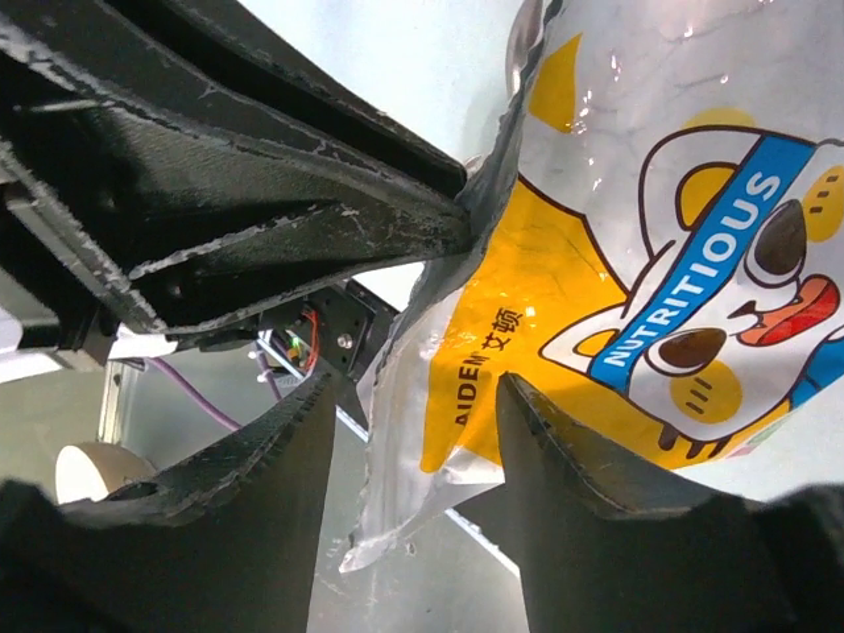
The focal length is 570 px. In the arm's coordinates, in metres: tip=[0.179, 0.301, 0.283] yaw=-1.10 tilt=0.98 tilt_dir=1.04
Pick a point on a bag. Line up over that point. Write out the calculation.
Bag: at (732, 207)
Spot straight below the gripper: (501, 359)
Offset right in the image ≈ 0.062 m
Offset up in the image ≈ 0.046 m
Image right, in the arm's axes = (cos(yaw), sin(yaw)) = (cos(-1.10), sin(-1.10)) = (0.454, -0.891)
Image up, in the arm's axes = (-sin(yaw), cos(yaw)) = (0.891, 0.454)
Move = offset right * image right + offset up * image up = 0.062 * (0.454, -0.891) + 0.046 * (0.891, 0.454) = (0.069, -0.034) m
New position = tip + move = (0.179, 0.301) + (0.069, -0.034) = (0.248, 0.267) m
Distance to move = sqrt(0.069^2 + (-0.034)^2) = 0.077 m
Lined up already (within 0.02 m)? 0.077 >= 0.02, so no
